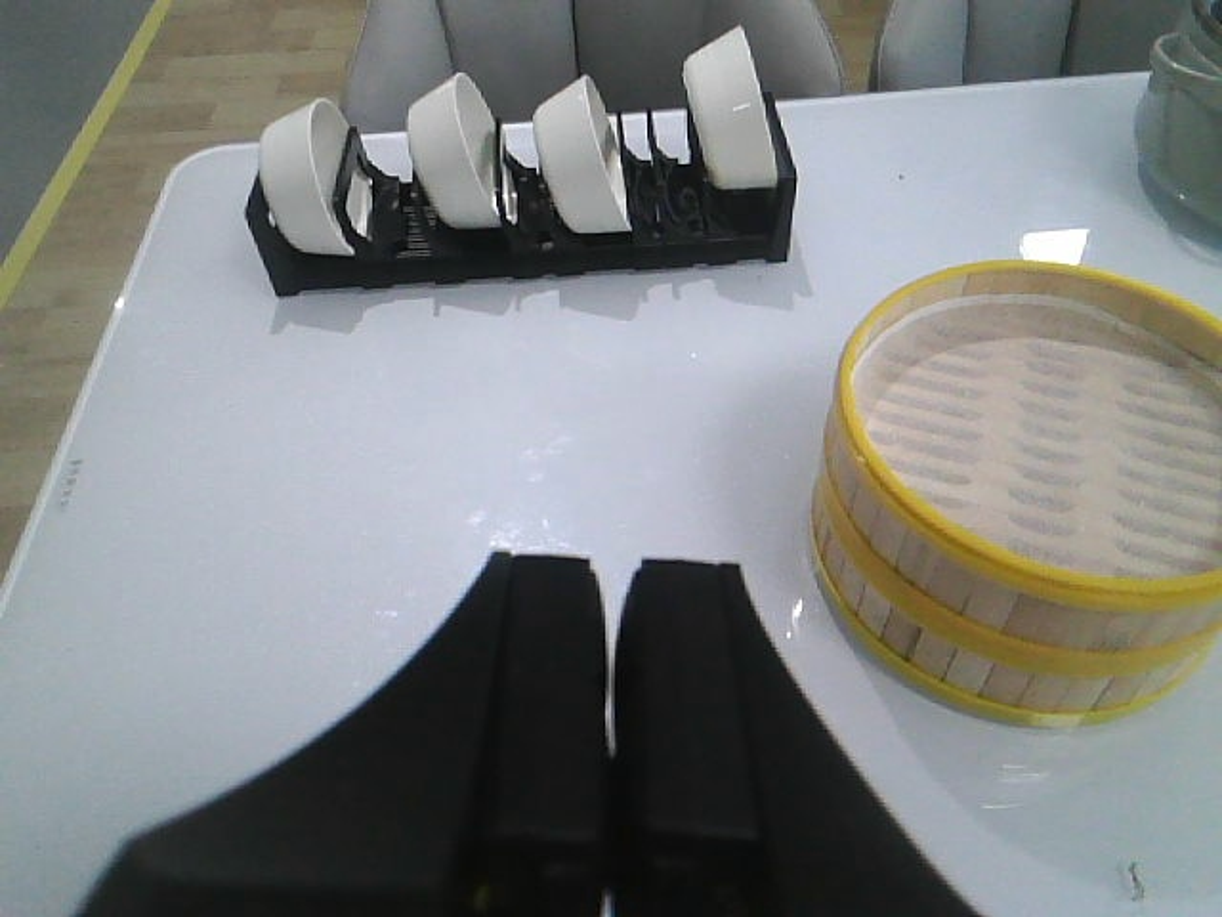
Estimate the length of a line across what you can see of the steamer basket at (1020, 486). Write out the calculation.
True size ≈ 24.5 cm
Edges: (1017, 262), (1017, 721)
Size in pixels = 721 - 262 = 459 px
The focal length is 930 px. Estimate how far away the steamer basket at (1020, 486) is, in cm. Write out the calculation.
Depth = focal length · true size / size in pixels = 930 · 24.5 / 459 = 49.6 cm
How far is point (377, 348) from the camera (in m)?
0.69
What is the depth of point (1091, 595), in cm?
39.0
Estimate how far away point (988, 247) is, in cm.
73.3
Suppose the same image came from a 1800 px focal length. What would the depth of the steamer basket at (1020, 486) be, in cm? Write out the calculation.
Depth = focal length · true size / size in pixels = 1800 · 24.5 / 459 = 96.1 cm
